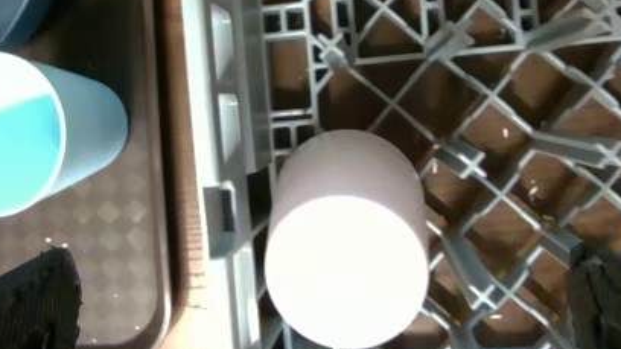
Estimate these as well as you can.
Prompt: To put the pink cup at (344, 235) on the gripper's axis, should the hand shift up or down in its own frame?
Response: down

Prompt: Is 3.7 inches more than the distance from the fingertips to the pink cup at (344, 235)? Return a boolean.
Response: true

